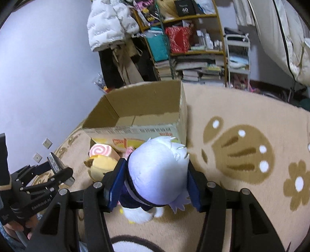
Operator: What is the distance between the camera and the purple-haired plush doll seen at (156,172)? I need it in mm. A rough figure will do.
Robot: 90 millimeters
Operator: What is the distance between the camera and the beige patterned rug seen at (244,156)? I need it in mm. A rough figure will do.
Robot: 214 millimeters
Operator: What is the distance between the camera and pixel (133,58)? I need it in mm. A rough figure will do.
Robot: 1124 millimeters
